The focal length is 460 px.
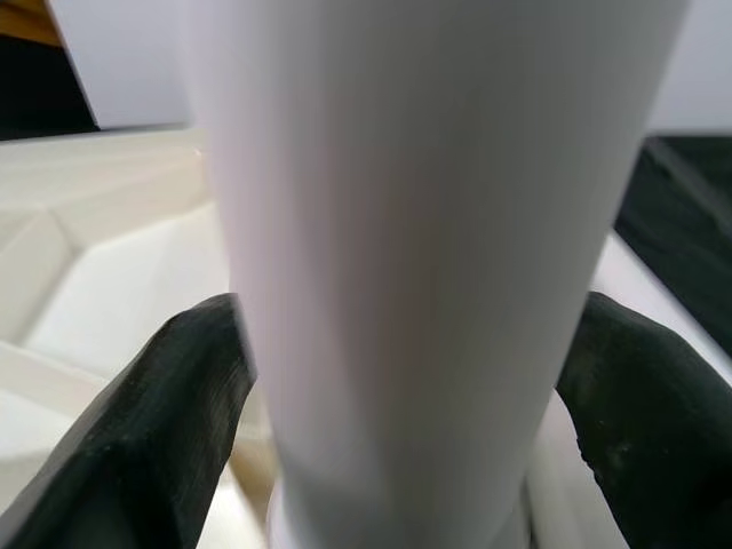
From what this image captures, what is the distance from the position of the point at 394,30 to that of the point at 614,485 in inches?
2.85

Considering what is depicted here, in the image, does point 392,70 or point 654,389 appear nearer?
point 392,70

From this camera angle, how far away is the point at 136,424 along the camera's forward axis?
0.058 meters

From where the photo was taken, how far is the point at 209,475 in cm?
6.6

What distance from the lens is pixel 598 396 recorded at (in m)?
0.075

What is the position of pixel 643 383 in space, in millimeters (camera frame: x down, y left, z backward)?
(17, -41, -68)

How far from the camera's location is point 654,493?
2.60 inches

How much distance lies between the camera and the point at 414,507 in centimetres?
6.2

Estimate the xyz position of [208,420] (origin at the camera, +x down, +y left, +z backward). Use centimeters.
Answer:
(2.2, 2.3, -6.7)

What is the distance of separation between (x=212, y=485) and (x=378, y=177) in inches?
2.12

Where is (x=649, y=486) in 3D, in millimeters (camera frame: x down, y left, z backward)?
(32, -41, -67)

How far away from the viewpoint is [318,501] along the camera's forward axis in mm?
72

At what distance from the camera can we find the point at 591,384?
7.5 cm

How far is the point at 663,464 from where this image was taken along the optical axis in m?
0.067

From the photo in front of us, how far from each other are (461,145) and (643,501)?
6.1cm

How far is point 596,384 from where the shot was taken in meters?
0.075

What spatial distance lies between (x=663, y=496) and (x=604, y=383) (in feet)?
0.055

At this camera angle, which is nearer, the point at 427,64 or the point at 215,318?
the point at 427,64

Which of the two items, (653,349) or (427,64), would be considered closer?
(427,64)
